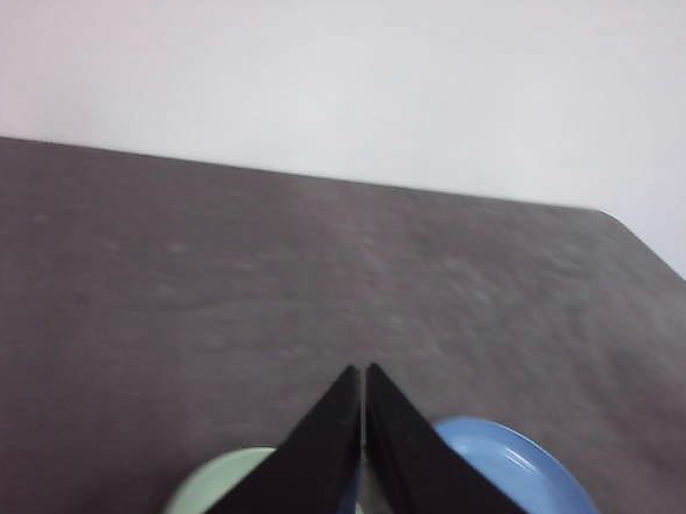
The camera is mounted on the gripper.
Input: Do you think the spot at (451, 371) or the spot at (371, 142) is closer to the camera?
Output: The spot at (451, 371)
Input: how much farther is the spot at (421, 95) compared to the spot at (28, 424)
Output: 41.2 centimeters
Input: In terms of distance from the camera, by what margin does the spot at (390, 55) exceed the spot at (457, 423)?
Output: 24.2 centimeters
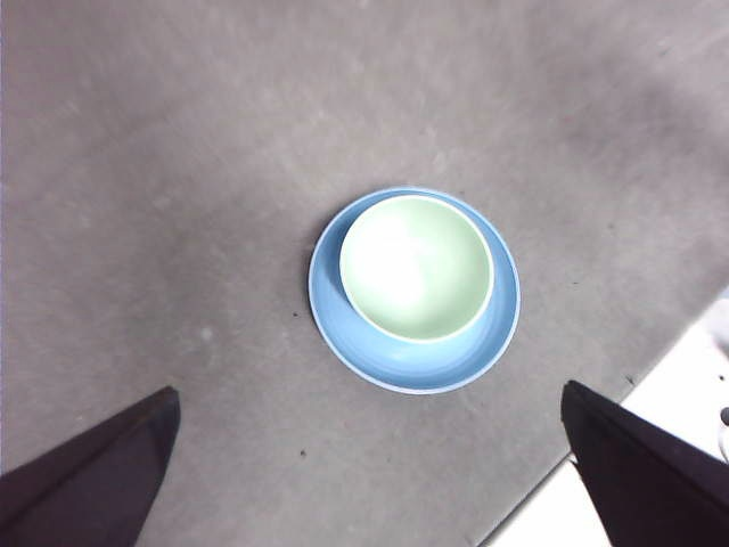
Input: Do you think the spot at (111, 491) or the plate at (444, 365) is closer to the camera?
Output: The spot at (111, 491)
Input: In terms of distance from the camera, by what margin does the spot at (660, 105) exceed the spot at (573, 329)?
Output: 10.1 centimeters
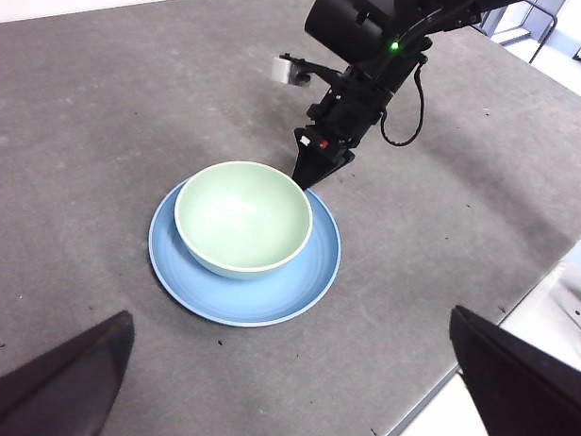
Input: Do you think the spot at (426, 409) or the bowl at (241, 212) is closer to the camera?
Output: The spot at (426, 409)
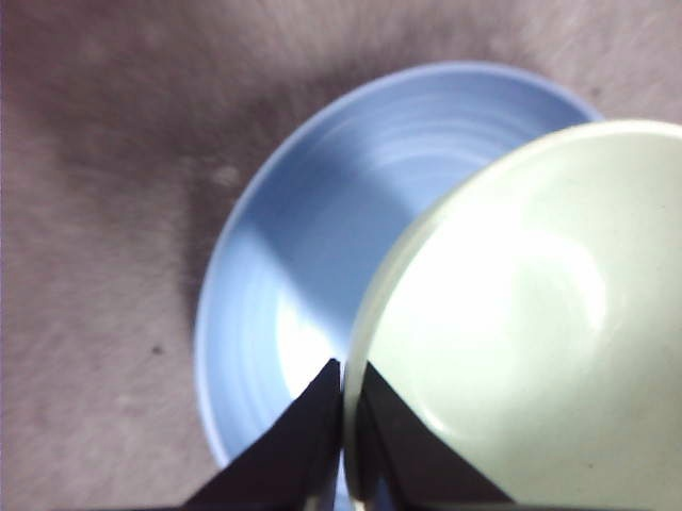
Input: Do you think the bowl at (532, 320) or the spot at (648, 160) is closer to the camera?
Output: The spot at (648, 160)
